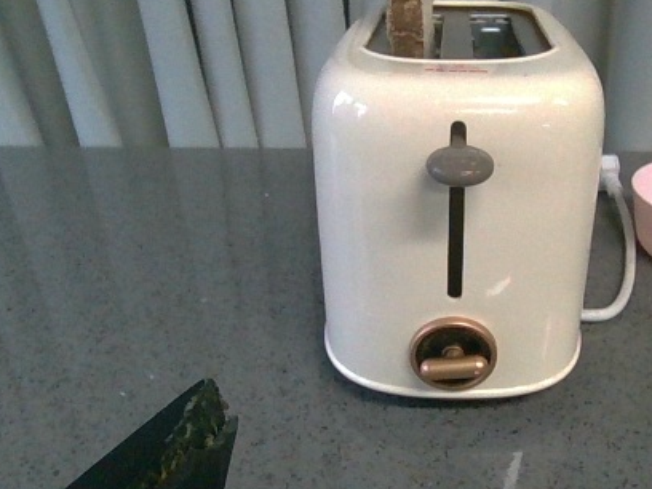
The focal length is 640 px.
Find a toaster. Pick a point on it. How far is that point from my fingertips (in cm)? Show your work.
Where the fingertips would meet: pixel (478, 388), depth ≈ 10.2 cm
Toaster: pixel (457, 157), depth ≈ 22.3 cm
Forward = object depth - fingertip depth = 22.3 - 10.2 = 12.1 cm
Right of the fingertips ≈ 0.3 cm
Down from the fingertips ≈ -5.5 cm
Distance = sqrt(forward^2 + right^2 + down^2) = sqrt(12.1^2 + 0.3^2 + (-5.5)^2) = 13.3 cm
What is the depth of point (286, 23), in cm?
57.6
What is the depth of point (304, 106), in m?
0.620
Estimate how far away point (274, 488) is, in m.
0.270
